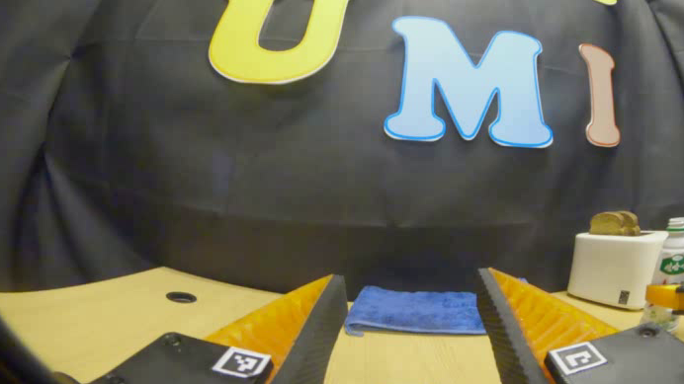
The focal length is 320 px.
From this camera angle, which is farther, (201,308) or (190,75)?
(190,75)

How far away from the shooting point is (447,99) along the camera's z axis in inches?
23.30

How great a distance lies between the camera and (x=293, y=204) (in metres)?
0.61

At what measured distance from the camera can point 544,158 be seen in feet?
1.89

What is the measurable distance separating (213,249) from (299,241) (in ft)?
0.65

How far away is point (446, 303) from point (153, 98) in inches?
31.49

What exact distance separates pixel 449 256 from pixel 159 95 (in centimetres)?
75.5

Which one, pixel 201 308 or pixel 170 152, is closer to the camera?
pixel 201 308

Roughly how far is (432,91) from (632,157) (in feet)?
1.93

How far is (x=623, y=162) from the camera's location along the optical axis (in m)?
0.56

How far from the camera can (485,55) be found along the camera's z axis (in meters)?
0.59

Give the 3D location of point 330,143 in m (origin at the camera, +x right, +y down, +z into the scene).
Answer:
(-0.023, -0.106, 0.610)

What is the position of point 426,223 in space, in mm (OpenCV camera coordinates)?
(160, 72, 591)

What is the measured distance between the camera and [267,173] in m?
0.62

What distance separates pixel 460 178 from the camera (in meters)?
0.59

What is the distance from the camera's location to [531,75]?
577mm

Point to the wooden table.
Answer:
(96,322)

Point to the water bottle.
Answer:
(677, 260)
